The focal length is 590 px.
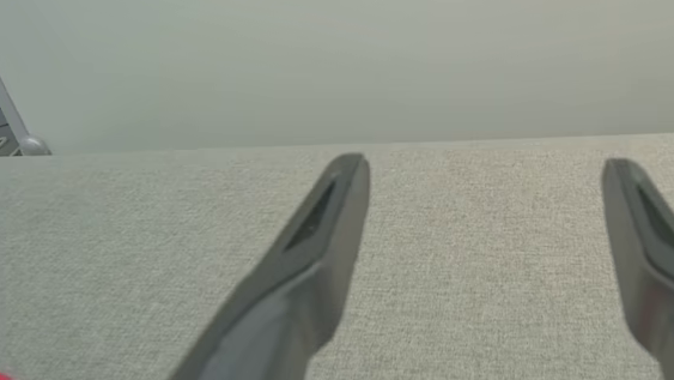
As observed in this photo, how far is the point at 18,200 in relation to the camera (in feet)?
1.647

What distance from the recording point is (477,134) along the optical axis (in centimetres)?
68.0

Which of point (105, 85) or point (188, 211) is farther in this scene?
point (105, 85)

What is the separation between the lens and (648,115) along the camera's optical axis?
1.931ft

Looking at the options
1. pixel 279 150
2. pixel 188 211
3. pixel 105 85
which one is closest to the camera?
pixel 188 211

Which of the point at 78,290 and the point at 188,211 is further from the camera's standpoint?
the point at 188,211

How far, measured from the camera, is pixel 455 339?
27.9 centimetres

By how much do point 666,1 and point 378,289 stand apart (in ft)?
1.396

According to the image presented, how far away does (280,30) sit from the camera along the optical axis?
0.698 metres

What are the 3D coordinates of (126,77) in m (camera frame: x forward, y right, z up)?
(0.827, -0.270, 0.149)

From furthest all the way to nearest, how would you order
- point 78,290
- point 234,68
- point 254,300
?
1. point 234,68
2. point 78,290
3. point 254,300

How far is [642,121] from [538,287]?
397 mm

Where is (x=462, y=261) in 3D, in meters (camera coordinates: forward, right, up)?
(0.323, 0.068, -0.040)

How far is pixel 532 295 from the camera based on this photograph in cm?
29.0

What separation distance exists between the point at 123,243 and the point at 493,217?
233 mm

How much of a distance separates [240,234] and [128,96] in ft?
1.713

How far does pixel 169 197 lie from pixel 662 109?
488 mm

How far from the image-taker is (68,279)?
0.389 metres

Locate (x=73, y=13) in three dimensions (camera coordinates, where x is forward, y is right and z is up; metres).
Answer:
(0.795, -0.326, 0.223)

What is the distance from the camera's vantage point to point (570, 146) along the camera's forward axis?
1.366 feet

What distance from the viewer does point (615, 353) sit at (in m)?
0.251

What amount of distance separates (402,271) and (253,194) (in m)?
0.149
